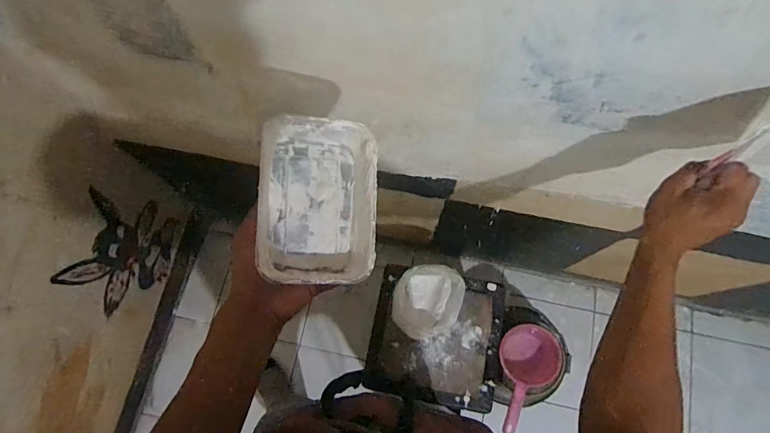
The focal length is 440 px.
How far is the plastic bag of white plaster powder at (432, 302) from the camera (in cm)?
101.6
